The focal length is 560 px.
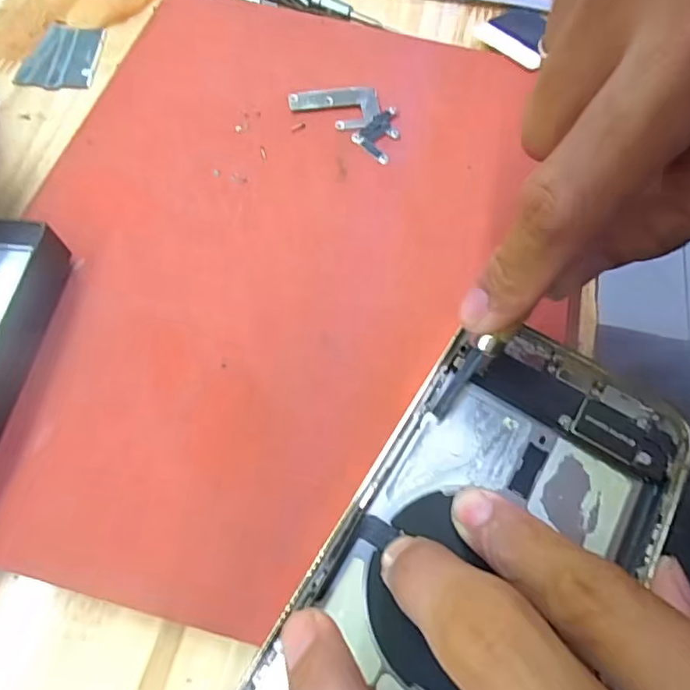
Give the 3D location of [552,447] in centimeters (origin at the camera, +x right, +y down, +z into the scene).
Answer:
(6.4, 3.1, 17.0)

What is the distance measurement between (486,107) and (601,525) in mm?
169

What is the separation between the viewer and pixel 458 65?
247 millimetres

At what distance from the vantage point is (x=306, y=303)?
0.622 ft

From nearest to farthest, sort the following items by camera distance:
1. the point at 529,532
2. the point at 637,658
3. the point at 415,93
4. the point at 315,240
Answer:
the point at 637,658
the point at 529,532
the point at 315,240
the point at 415,93

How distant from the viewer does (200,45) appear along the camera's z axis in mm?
243

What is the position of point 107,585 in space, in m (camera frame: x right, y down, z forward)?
(-0.063, 0.064, 0.148)

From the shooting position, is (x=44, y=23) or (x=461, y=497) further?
(x=44, y=23)

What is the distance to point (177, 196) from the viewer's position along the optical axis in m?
0.21

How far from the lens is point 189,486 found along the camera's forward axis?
0.526ft

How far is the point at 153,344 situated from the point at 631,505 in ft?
0.51

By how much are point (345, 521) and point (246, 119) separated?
162 millimetres

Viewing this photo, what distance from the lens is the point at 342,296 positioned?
0.19 metres

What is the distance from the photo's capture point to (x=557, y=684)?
9.2 centimetres

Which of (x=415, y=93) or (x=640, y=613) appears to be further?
(x=415, y=93)

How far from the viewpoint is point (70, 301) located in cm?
18.6

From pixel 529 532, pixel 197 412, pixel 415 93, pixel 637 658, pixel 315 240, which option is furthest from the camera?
pixel 415 93

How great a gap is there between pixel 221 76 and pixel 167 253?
0.09 metres

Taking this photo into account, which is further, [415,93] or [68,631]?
[415,93]

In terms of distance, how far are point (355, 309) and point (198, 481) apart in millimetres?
75

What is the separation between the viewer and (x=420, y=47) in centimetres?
25.0

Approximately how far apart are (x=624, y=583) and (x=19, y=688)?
0.15m

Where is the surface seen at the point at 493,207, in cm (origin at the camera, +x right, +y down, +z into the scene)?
(5.6, -5.2, 20.9)
